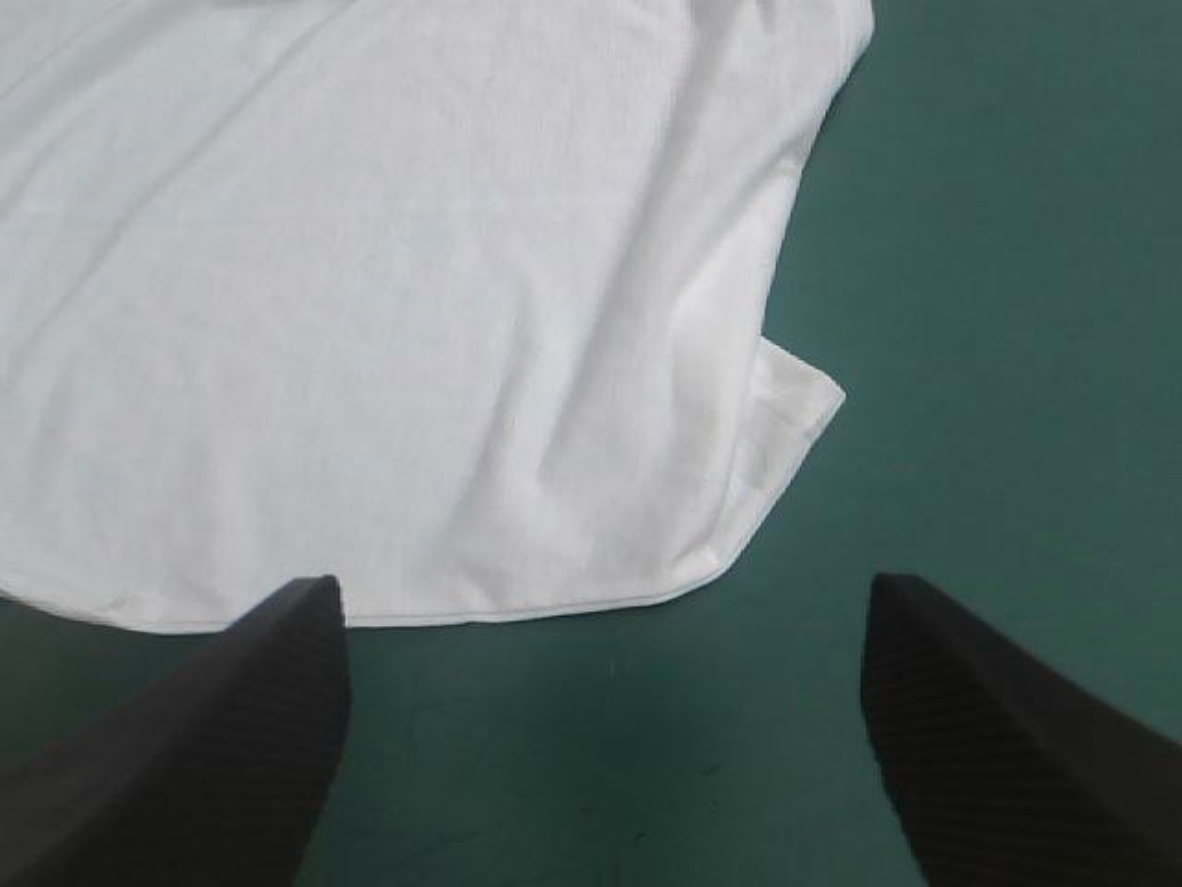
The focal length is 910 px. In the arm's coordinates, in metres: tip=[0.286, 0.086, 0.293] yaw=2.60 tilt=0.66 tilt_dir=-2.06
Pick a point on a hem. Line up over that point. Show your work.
Hem: at (501, 607)
Spot straight below the gripper: (613, 667)
Gap right in the picture ≈ -0.040 m
Gap up in the picture ≈ 0.020 m
Picture right, in the arm's axes = (cos(yaw), sin(yaw)) = (cos(2.60), sin(2.60)) = (-0.857, 0.516)
Picture up, in the arm's axes = (-sin(yaw), cos(yaw)) = (-0.516, -0.857)
Move = gap right × picture right + gap up × picture up = -0.040 × (-0.857, 0.516) + 0.020 × (-0.516, -0.857) = (0.024, -0.038) m
Target = tip + move = (0.286, 0.086) + (0.024, -0.038) = (0.310, 0.048) m
Length of the move = √(0.024² + (-0.038)²) = 0.045 m
Lined up before moving (within 0.02 m)? 0.045 ≥ 0.02, so no
